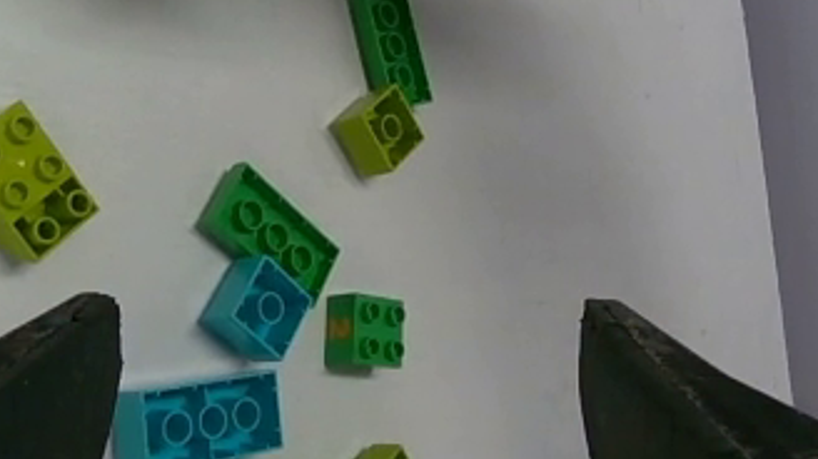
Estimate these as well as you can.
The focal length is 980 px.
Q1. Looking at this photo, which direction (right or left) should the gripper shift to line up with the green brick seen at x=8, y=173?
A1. left

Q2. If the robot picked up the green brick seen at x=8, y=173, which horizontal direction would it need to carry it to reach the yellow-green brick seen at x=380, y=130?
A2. right

